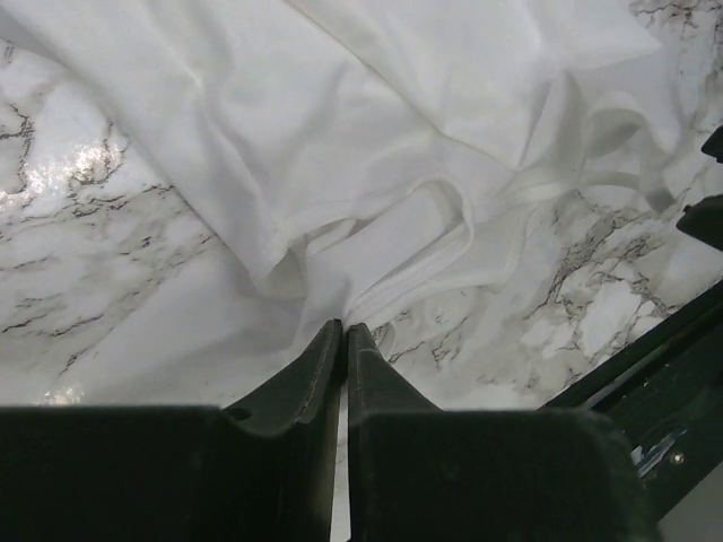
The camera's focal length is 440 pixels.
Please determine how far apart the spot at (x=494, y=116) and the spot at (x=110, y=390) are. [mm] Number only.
200
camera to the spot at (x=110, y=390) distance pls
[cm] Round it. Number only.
17
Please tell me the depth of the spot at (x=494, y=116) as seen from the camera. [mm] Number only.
205
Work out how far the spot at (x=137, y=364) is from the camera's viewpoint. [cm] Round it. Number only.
17
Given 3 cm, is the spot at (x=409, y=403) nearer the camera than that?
no
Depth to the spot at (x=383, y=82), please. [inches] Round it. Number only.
7
